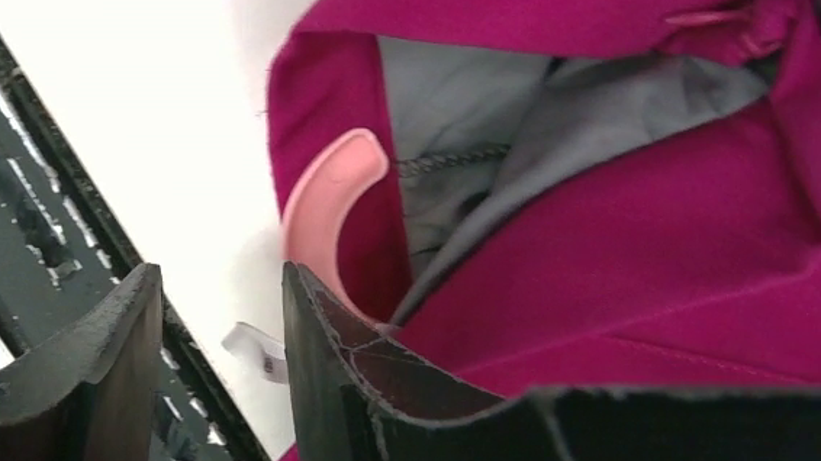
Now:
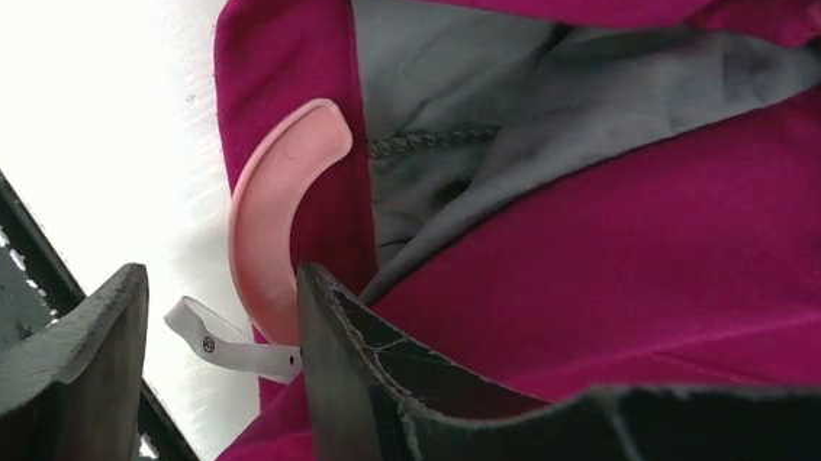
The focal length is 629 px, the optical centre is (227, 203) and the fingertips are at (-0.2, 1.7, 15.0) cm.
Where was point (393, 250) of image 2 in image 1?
[427, 256]
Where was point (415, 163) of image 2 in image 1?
[440, 180]
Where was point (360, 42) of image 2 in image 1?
[388, 80]
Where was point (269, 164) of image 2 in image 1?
[315, 186]
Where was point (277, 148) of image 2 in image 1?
[322, 172]
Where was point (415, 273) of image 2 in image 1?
[447, 274]
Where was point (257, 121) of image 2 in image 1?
[303, 149]
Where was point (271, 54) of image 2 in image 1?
[314, 92]
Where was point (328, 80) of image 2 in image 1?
[363, 112]
